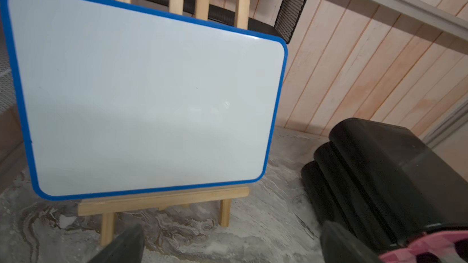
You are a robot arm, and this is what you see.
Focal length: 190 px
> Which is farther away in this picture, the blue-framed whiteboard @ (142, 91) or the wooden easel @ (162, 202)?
the wooden easel
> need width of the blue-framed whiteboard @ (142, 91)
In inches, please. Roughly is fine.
8 inches
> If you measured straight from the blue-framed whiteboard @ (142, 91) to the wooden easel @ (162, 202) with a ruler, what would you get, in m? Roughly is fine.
0.14 metres
